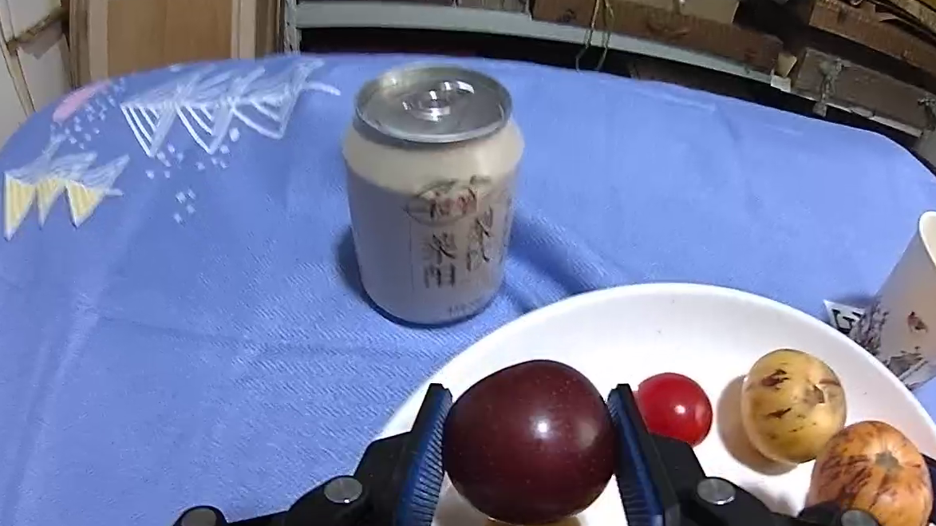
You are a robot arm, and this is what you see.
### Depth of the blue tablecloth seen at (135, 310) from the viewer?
17.6 centimeters.

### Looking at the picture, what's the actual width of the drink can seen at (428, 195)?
6.0 centimeters.

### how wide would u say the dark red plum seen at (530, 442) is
3.8 centimeters.

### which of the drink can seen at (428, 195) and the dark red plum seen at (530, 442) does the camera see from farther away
The drink can.

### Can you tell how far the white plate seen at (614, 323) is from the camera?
17.5 centimeters.

